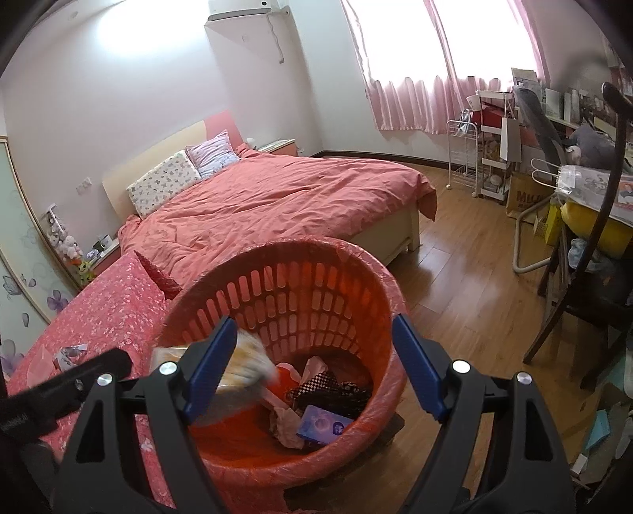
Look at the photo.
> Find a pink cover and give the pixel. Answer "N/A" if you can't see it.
(277, 198)
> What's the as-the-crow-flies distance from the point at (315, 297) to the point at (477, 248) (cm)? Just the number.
119.7
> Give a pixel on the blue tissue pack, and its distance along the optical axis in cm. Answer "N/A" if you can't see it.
(321, 426), 29.5 cm
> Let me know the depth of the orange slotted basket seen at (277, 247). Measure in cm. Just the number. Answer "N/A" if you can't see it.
30.5
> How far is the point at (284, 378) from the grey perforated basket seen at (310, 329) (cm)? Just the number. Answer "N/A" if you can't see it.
N/A
